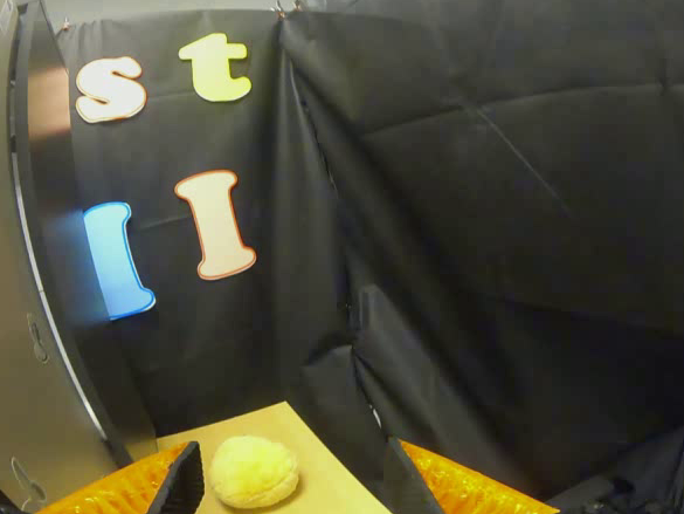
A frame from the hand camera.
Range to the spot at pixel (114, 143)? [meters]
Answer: 0.763 meters
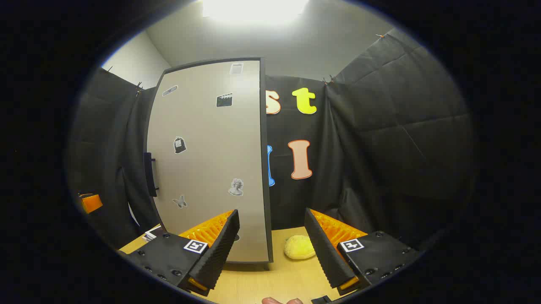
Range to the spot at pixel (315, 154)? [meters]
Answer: 1.092 meters
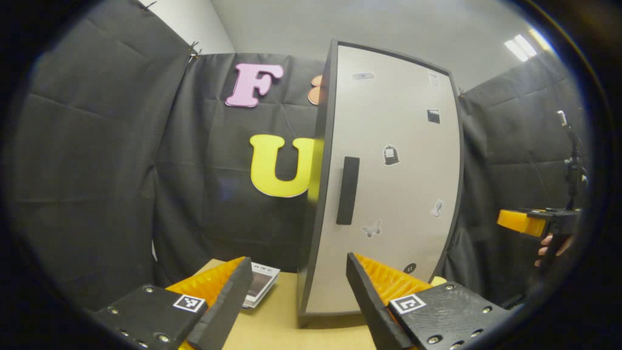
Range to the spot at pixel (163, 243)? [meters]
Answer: 0.818 meters
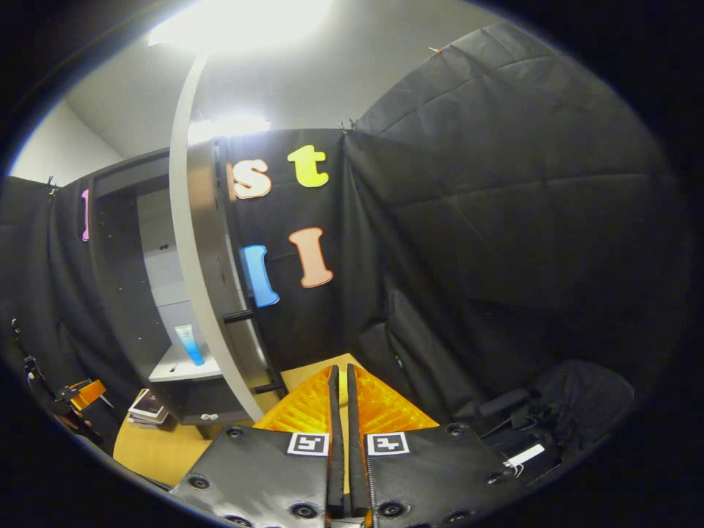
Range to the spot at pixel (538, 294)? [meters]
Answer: 0.454 meters
